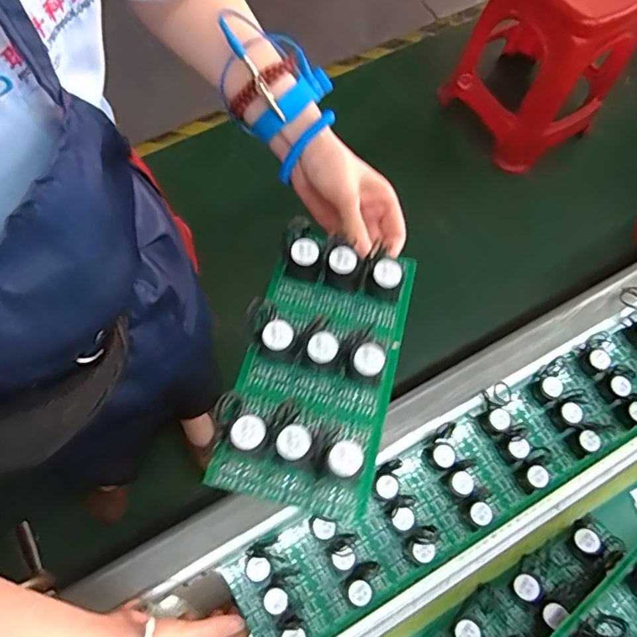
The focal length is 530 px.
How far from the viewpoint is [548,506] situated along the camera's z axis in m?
0.521

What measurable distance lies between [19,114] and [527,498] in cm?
52.7

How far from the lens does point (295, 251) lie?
0.388 meters

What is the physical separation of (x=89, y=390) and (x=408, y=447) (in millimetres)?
313

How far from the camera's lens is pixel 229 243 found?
4.834 feet

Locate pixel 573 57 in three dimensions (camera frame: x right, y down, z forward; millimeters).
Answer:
(602, -616, 1249)

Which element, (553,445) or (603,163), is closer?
(553,445)

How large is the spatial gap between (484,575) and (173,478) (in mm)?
897

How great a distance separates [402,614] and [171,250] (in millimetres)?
415

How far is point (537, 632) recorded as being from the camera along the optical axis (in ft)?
1.526

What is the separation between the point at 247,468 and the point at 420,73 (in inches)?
76.41

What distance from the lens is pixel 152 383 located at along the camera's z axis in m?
0.630

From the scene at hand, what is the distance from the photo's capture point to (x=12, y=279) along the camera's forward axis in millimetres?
259

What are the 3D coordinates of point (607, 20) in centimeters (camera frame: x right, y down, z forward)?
(67.7, -69.7, 123.7)

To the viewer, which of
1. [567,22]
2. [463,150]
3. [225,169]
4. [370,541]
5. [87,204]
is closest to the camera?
[87,204]

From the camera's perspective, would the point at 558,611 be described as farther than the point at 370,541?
No

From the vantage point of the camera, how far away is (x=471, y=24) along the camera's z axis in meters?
1.732

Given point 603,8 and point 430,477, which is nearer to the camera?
point 430,477

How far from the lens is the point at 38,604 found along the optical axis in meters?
0.384

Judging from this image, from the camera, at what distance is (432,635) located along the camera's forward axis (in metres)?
0.469

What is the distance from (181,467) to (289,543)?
78.4cm

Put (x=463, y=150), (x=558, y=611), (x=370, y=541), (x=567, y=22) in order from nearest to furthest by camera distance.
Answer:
1. (x=558, y=611)
2. (x=370, y=541)
3. (x=567, y=22)
4. (x=463, y=150)

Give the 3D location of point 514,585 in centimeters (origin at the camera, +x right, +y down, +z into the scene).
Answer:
(17.4, 23.8, 47.1)
